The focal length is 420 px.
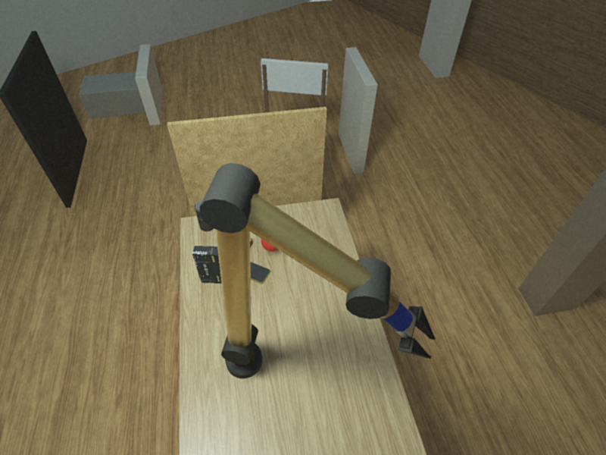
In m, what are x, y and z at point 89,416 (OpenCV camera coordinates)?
(-1.029, 0.909, 2.008)

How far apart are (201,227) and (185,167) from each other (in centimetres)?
43.4

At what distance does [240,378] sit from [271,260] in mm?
461

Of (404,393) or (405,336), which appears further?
(404,393)

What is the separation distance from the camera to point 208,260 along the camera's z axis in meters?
1.412

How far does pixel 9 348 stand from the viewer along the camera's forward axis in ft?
7.321

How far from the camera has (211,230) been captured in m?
1.677

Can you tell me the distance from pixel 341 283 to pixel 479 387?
1682mm

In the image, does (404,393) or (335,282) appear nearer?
(335,282)

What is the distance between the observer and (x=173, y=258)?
2.632 meters

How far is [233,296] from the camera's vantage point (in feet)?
3.162

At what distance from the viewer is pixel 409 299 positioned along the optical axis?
8.047ft

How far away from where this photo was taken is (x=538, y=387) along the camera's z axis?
2121 millimetres

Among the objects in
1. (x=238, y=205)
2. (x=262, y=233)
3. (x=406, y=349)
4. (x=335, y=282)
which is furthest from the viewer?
(x=406, y=349)

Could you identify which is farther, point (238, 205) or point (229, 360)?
point (229, 360)

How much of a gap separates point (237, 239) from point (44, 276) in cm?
226.9

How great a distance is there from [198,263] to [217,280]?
0.366 feet

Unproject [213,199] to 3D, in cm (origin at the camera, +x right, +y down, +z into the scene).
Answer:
(-15.0, -4.7, 70.5)

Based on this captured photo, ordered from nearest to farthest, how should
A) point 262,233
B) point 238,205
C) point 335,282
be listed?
point 238,205, point 262,233, point 335,282

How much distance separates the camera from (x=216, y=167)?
1992mm

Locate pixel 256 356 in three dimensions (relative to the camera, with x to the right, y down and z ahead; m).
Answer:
(-0.145, 0.402, 1.300)

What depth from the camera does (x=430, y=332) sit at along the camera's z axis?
3.389 ft

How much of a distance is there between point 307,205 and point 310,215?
58 mm
